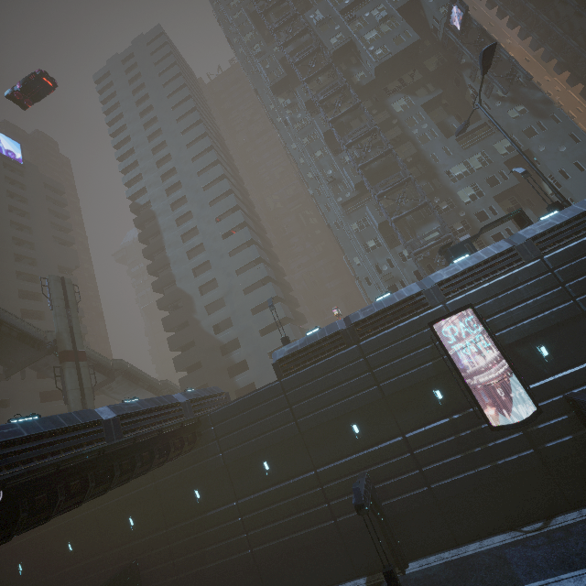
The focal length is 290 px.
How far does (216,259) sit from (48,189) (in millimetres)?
38574

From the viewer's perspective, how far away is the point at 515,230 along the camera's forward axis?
3081 cm

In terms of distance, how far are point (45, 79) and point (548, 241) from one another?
42517 millimetres

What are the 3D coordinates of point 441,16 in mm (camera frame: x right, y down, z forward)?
(17805, -33145, 35062)

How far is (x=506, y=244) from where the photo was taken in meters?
18.5

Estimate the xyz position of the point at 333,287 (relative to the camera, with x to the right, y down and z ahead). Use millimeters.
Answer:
(9482, -1385, 68188)

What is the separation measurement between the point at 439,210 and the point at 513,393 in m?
23.3

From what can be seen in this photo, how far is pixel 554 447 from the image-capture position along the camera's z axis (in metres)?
15.4

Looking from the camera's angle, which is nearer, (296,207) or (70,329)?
(70,329)

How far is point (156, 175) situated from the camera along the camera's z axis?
47.8 m

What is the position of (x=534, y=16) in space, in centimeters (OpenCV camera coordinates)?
(3757, -4299, 4562)

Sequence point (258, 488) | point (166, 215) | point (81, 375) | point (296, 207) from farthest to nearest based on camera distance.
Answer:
point (296, 207) > point (166, 215) > point (81, 375) > point (258, 488)

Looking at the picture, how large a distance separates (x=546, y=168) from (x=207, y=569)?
4714 cm

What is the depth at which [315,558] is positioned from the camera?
1786 centimetres

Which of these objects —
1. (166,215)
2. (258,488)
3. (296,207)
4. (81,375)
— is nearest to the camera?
(258,488)

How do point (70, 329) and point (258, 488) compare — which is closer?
point (258, 488)

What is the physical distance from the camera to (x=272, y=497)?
19.1 metres

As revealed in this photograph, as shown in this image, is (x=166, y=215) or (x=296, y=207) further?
(x=296, y=207)

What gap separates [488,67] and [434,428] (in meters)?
25.0

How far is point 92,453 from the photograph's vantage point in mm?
14242

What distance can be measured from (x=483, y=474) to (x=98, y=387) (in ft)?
118

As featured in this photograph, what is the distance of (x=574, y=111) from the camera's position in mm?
54156

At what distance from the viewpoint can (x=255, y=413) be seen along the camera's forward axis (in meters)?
20.6
